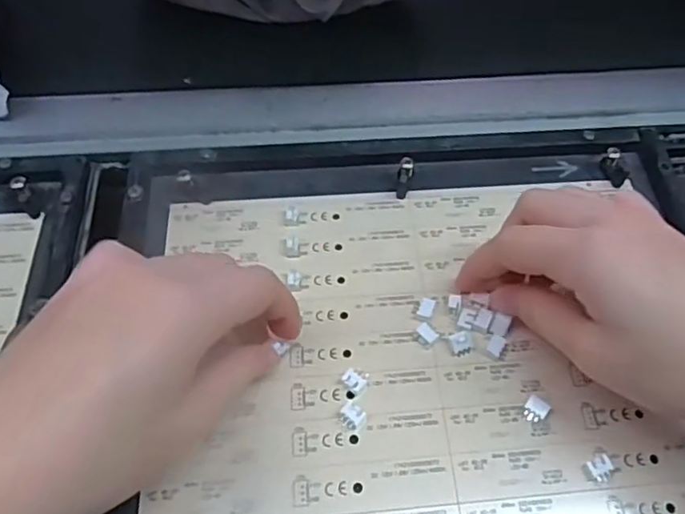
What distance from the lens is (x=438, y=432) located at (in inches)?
10.26

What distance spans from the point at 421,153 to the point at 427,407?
14.3 cm

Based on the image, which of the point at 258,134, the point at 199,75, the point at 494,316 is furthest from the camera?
the point at 199,75

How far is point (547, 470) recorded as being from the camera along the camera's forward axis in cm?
25.2

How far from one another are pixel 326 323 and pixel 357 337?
0.017 metres

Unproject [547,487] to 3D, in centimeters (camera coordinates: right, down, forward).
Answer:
(8.8, 9.8, 24.8)

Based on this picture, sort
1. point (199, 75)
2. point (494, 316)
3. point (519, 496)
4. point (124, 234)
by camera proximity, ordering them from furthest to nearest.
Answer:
point (199, 75) → point (124, 234) → point (494, 316) → point (519, 496)

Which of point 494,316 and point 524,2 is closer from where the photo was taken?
point 494,316

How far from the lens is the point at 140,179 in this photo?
1.067 ft

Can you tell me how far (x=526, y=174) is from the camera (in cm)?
33.6

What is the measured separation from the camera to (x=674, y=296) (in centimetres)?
20.7

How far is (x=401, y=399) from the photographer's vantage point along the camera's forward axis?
26.8 cm

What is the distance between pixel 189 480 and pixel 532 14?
17.03 inches

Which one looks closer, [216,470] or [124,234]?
[216,470]

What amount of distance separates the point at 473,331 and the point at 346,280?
0.225ft

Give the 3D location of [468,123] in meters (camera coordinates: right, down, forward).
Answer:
(0.074, -0.078, 0.344)

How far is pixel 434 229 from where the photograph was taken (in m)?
0.317

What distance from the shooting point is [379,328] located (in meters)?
0.287

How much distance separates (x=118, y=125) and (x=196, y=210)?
0.077m

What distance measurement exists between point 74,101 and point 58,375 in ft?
0.733

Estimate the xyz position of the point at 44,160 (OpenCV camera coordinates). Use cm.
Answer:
(-16.3, -5.3, 33.3)

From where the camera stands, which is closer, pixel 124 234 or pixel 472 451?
pixel 472 451

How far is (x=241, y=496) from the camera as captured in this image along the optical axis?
0.249m
